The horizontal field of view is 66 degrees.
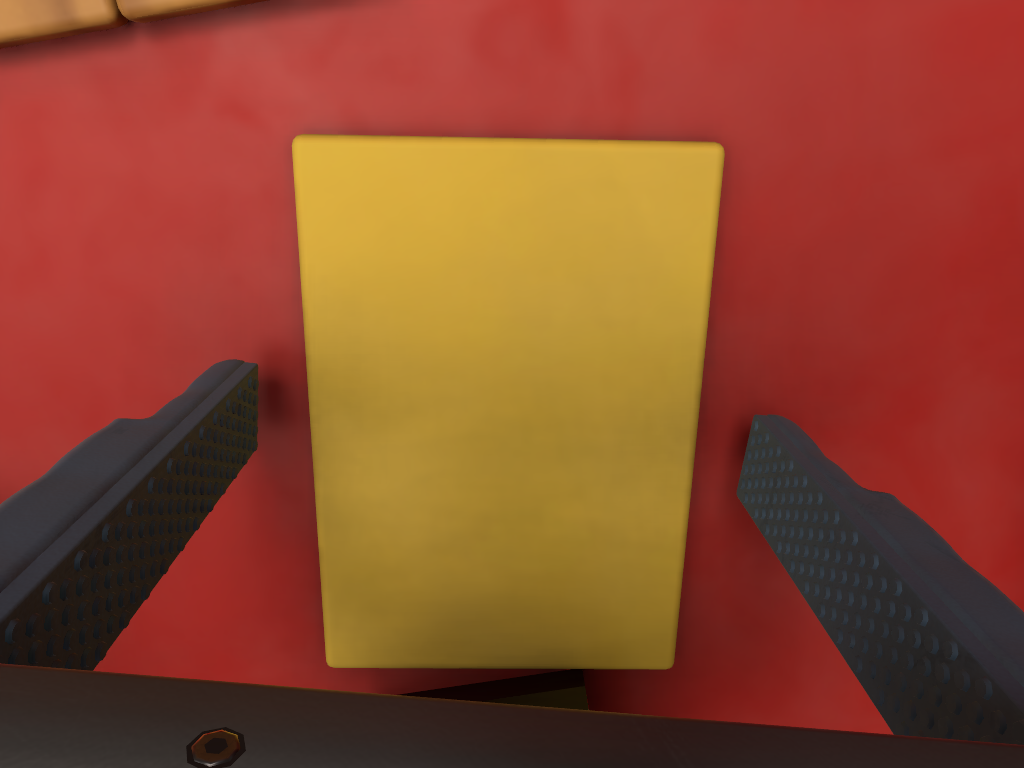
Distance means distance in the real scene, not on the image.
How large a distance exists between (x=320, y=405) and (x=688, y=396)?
0.102m

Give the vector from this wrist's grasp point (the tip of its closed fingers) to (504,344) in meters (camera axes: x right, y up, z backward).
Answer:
(0.000, 0.023, -0.005)

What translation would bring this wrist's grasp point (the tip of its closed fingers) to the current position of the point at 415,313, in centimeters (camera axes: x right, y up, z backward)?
(-2.4, 3.1, -0.2)

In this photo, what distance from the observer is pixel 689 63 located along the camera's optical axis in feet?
0.645

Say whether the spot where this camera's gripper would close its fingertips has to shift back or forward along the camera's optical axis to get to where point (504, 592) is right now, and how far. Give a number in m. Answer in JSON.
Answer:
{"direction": "forward", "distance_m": 0.029}

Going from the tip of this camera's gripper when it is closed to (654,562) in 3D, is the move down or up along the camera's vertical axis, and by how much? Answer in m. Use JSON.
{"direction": "down", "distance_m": 0.041}

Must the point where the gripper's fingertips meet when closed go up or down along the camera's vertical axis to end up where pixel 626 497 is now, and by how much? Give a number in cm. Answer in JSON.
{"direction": "down", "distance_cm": 2.1}

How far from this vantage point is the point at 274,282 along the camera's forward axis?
21.2 centimetres

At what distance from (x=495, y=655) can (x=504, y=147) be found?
0.151m

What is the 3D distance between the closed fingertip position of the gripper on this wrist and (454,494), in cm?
3.1

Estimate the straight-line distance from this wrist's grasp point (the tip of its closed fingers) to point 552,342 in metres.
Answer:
0.027

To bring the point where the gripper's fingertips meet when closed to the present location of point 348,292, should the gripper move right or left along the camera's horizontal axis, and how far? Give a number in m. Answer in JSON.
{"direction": "left", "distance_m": 0.041}

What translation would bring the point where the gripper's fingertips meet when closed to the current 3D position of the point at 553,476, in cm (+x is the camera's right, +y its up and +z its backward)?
(1.4, -1.4, -1.7)

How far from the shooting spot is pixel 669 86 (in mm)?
198

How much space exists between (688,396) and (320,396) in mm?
102

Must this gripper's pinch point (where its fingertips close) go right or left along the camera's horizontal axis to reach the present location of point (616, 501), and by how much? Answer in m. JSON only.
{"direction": "right", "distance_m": 0.032}

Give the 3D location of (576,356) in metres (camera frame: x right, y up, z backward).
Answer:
(0.018, 0.007, -0.214)

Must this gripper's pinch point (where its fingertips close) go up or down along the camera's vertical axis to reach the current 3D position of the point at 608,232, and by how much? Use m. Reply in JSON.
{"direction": "up", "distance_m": 0.052}

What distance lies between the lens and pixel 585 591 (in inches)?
9.35

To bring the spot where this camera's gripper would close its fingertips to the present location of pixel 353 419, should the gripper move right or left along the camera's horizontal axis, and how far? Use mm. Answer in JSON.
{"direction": "left", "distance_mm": 42}
